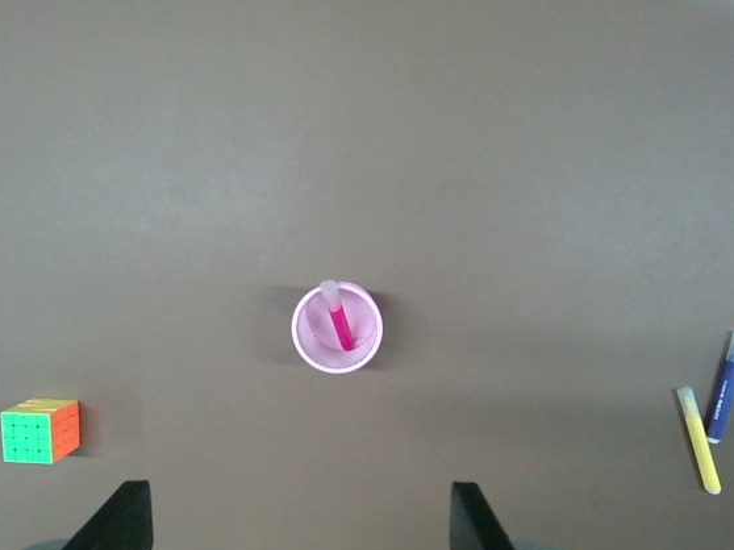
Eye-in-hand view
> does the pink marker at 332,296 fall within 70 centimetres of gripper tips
yes
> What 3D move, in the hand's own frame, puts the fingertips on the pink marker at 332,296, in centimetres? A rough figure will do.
1 right, 6 up, 34 forward
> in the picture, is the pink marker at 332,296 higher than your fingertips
yes
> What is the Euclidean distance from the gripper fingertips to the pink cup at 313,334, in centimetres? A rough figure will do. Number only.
42
